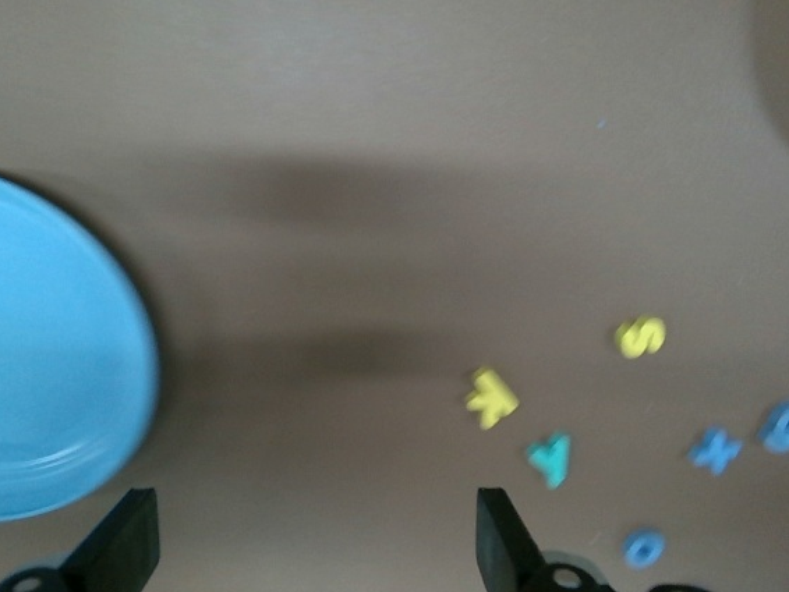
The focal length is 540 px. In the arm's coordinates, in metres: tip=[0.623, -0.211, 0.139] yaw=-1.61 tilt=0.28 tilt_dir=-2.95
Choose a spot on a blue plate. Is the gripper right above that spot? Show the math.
Blue plate: at (31, 365)
Spot straight below the gripper: (315, 314)
Offset right in the image ≈ -0.154 m
Offset up in the image ≈ -0.019 m
Image right, in the arm's axes = (cos(yaw), sin(yaw)) = (cos(-1.61), sin(-1.61)) = (-0.039, -0.999)
Image up, in the arm's axes = (-sin(yaw), cos(yaw)) = (0.999, -0.039)
Move = offset right · image right + offset up · image up = -0.154 · (-0.039, -0.999) + (-0.019) · (0.999, -0.039) = (-0.013, 0.155) m
Target = tip + move = (0.623, -0.211) + (-0.013, 0.155) = (0.610, -0.056) m
Length of the move = √((-0.013)² + 0.155²) = 0.156 m
Lined up (within 0.02 m)? 0.156 ≥ 0.02, so no
